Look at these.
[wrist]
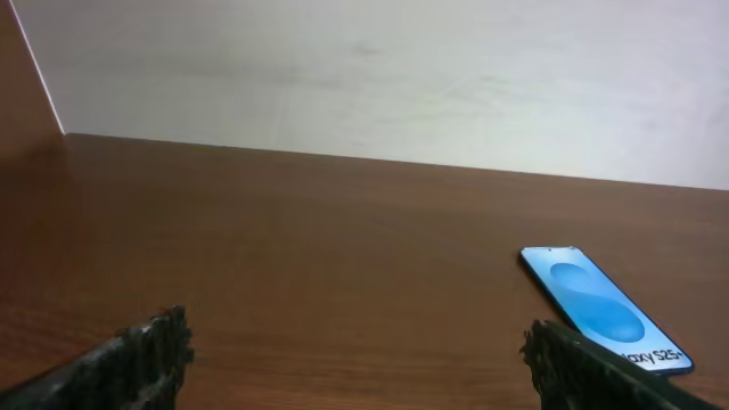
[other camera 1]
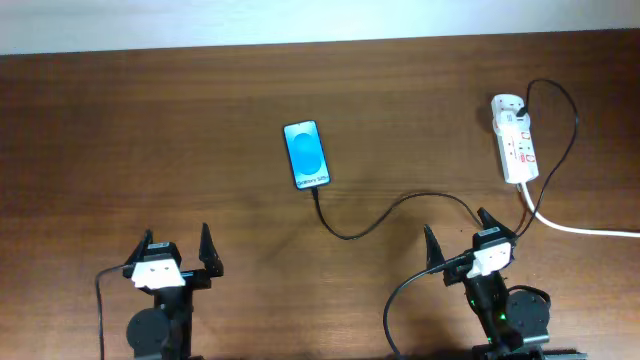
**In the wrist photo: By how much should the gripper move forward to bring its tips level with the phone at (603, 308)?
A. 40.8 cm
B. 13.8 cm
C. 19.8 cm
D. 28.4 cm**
C

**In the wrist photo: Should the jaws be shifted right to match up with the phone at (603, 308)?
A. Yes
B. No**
A

